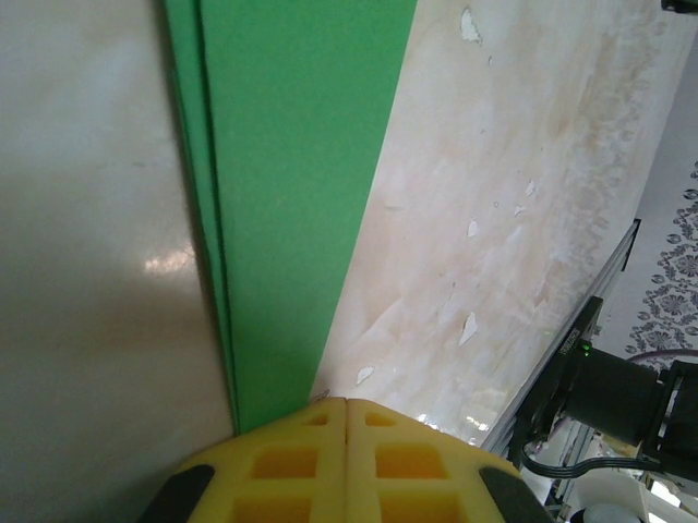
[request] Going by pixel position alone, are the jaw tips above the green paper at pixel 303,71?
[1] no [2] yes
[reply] 1
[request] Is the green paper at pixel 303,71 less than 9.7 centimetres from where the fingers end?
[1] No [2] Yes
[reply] 2
